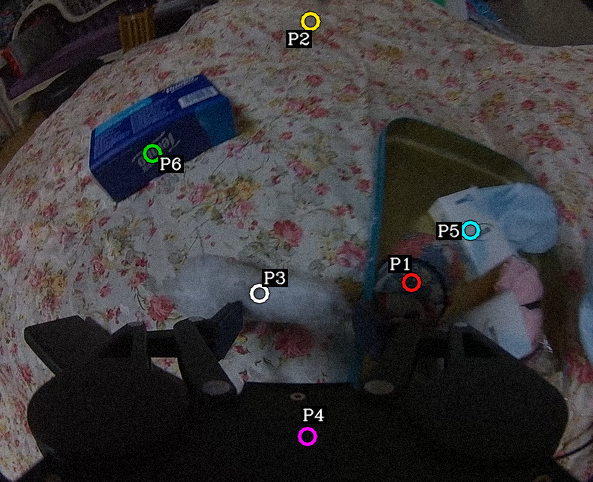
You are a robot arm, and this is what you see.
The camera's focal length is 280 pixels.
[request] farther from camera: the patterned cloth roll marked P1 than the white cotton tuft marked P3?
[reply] Yes
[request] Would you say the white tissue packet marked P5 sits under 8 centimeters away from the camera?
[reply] No
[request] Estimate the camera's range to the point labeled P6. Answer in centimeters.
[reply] Roughly 24.0 centimeters
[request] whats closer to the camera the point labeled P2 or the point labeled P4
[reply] The point labeled P4
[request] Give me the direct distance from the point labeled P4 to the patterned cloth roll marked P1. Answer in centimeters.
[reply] Roughly 12.2 centimeters
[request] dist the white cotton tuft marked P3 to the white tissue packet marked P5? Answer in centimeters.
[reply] Roughly 17.5 centimeters
